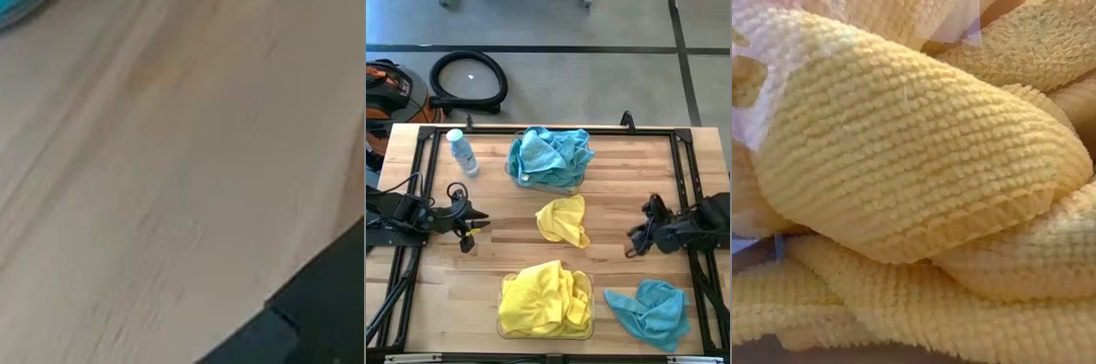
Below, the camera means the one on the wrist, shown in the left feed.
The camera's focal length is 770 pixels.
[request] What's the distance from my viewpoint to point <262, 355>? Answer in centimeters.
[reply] Estimated at 6.7 centimeters.
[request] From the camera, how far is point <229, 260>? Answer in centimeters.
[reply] 20.5 centimeters.
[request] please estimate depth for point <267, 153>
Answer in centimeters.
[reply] Estimated at 22.0 centimeters.
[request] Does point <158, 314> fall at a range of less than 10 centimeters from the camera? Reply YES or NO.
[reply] NO
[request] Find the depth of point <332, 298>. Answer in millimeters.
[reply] 76 millimeters, roughly.
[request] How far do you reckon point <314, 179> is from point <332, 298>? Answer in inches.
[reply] My estimate is 5.5 inches.
